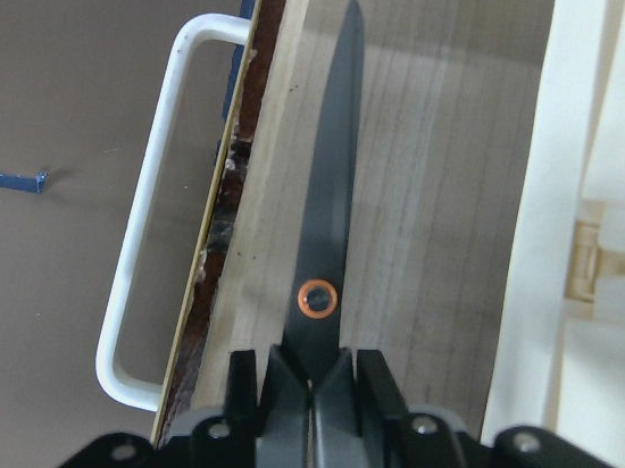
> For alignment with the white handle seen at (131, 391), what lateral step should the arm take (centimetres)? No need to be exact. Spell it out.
left by seven centimetres
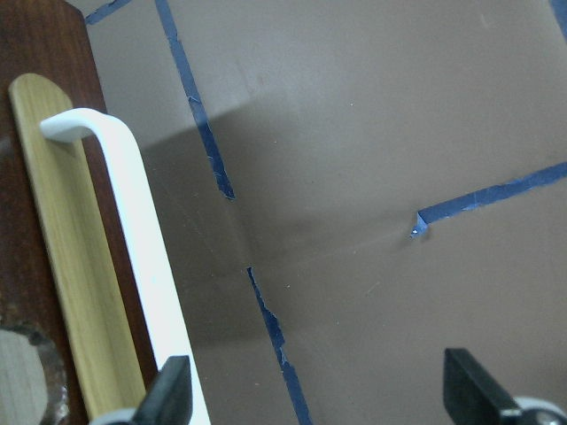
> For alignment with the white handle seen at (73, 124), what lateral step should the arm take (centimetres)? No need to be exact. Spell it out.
left by nine centimetres
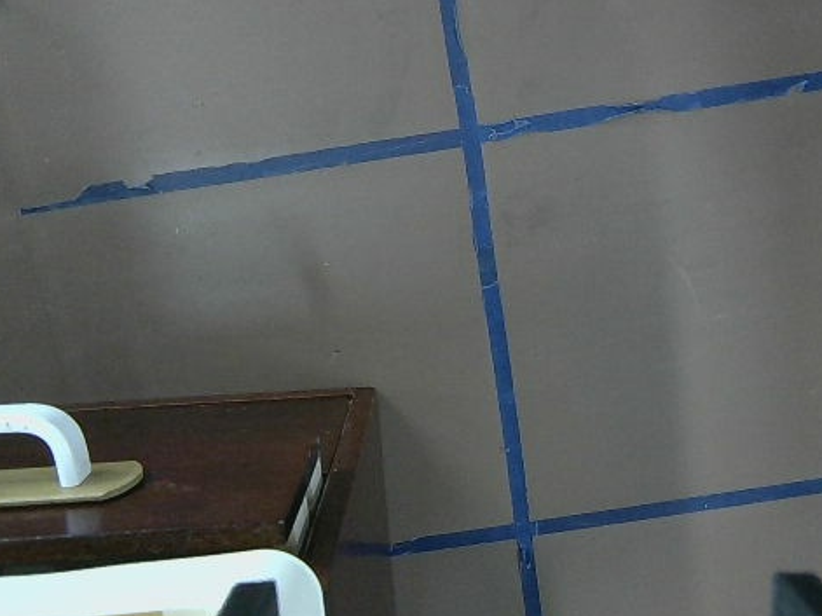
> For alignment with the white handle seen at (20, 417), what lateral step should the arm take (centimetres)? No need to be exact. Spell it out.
left by twenty centimetres
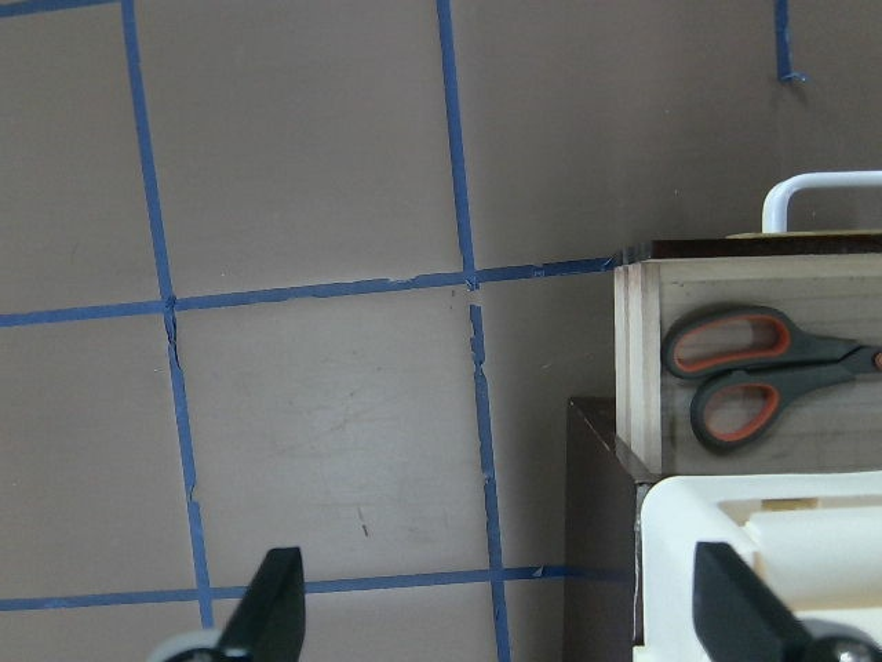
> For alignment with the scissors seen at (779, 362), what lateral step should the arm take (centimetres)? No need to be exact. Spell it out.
right by eighteen centimetres
